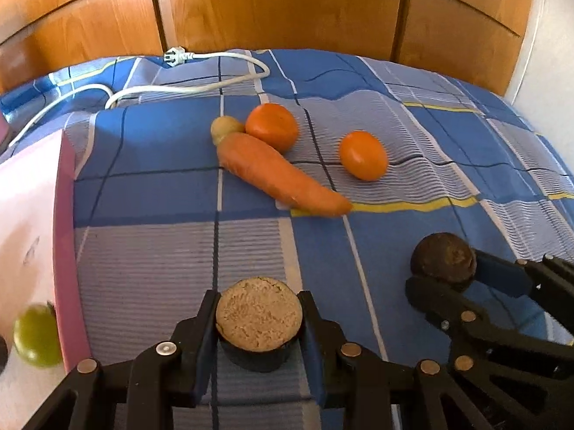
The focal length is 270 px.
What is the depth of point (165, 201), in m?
0.173
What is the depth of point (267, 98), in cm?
24.1
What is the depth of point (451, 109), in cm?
25.9
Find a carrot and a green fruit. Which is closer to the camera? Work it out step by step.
Carrot: at (245, 156), depth ~ 16.9 cm
Green fruit: at (39, 343), depth ~ 8.4 cm
Compare the depths: 8.4 < 16.9
Answer: green fruit
